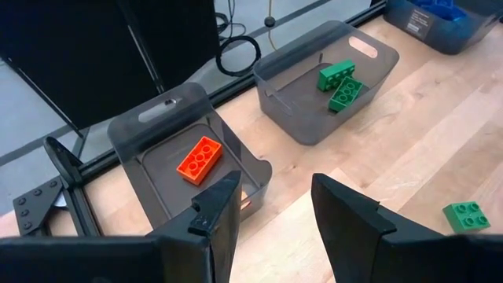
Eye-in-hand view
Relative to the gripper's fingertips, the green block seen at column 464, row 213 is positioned 24.7 centimetres right, 13.0 centimetres down and 16.6 centimetres forward.
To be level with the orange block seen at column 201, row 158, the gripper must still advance 24.0 centimetres.
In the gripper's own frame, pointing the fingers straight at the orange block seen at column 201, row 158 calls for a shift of 8.6 centimetres left and 8.8 centimetres down.
